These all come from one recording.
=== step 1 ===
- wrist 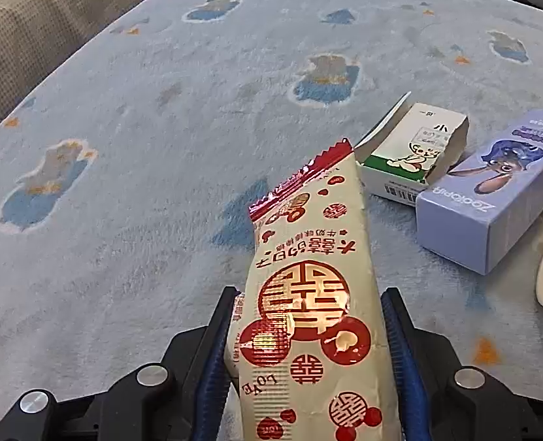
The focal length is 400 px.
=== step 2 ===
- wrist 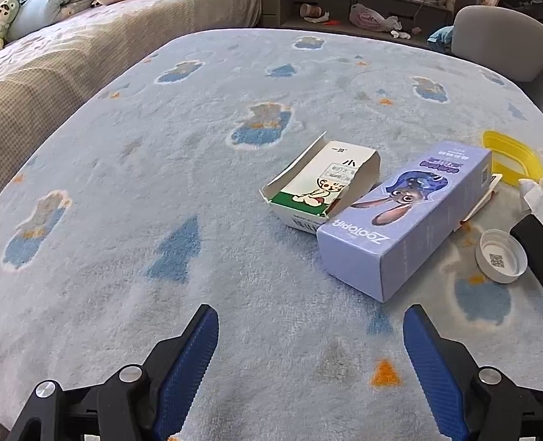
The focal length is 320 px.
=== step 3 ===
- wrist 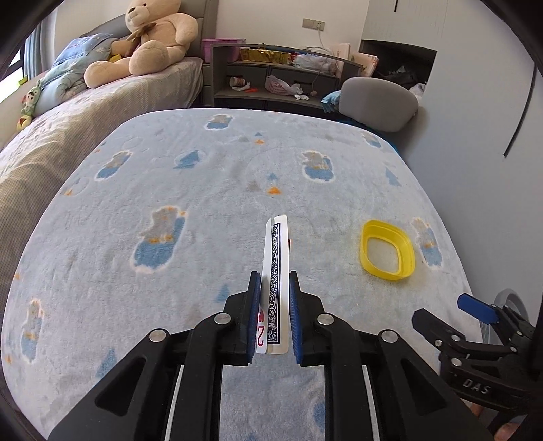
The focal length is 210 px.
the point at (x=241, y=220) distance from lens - 8.9 in
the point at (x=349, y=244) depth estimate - 8.7 in
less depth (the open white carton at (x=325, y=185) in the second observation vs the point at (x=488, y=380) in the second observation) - the point at (x=488, y=380) in the second observation
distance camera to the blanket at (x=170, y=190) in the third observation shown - 9.5 in
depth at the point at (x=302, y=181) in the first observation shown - 5.2 in
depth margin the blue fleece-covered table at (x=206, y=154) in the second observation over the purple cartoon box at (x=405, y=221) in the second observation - 4.4 in
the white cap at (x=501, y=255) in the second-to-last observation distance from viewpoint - 7.0 in
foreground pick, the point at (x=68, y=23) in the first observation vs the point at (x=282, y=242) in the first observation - the point at (x=282, y=242) in the first observation
